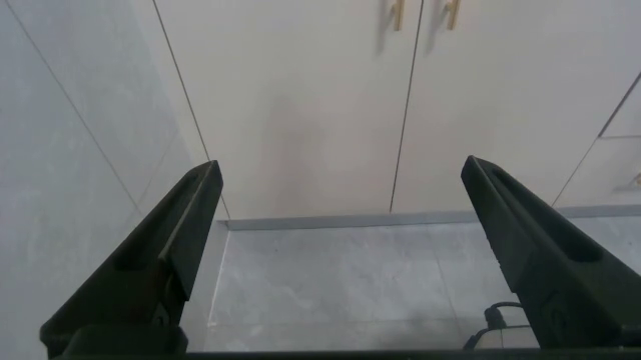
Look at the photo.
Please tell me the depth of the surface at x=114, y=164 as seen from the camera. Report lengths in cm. 42.9 centimeters.
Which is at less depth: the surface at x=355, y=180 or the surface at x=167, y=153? the surface at x=167, y=153
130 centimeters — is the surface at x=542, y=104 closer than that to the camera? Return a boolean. True
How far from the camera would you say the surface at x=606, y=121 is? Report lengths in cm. It's 63.5 centimeters away.
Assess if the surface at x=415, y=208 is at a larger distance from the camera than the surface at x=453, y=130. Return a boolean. True
